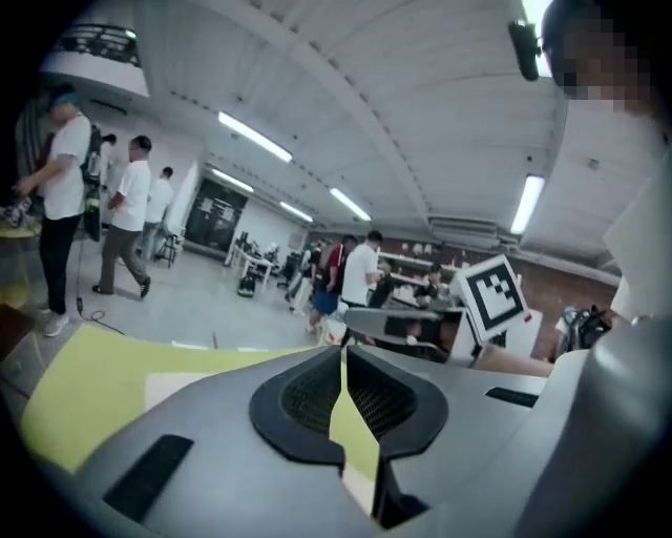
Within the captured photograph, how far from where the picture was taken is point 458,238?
301.0 centimetres

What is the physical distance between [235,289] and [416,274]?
399.1cm

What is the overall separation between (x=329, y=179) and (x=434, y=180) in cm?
211.0

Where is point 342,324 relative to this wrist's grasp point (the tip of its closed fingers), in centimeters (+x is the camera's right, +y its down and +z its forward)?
(-0.3, 13.0, 38.5)

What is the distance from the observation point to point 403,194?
9.405 ft

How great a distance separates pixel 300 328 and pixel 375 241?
1.811 m

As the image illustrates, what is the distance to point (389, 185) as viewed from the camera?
2735 millimetres

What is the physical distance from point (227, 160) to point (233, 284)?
10.736 ft

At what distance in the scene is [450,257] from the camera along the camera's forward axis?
3.022m

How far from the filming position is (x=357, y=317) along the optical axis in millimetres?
185

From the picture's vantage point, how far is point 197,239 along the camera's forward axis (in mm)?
4078

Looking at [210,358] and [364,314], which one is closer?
[364,314]

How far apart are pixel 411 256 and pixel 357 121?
299.4cm

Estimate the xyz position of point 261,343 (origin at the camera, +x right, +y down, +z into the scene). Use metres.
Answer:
(-0.946, 0.905, 1.676)

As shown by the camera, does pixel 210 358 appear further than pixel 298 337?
No

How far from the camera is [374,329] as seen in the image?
0.172 meters

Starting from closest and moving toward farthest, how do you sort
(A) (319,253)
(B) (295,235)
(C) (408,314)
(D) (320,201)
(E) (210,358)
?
(C) (408,314) → (E) (210,358) → (A) (319,253) → (D) (320,201) → (B) (295,235)

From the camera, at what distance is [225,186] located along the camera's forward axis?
4.244 m

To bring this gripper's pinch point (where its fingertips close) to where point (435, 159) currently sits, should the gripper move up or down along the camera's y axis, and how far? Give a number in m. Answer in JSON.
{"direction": "up", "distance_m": 1.529}

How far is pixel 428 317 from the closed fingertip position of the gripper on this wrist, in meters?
0.095

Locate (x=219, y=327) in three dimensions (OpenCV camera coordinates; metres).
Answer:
(-1.451, 0.718, 1.564)

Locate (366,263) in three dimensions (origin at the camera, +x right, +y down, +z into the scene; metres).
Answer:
(0.276, -0.045, 1.680)

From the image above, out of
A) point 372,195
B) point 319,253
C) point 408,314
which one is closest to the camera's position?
point 408,314

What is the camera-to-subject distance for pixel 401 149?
180.8 cm

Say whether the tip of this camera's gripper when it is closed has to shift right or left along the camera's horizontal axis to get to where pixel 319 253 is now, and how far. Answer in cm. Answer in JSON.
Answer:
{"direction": "left", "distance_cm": 39.7}

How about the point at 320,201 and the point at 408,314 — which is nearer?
the point at 408,314

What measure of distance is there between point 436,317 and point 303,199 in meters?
5.224
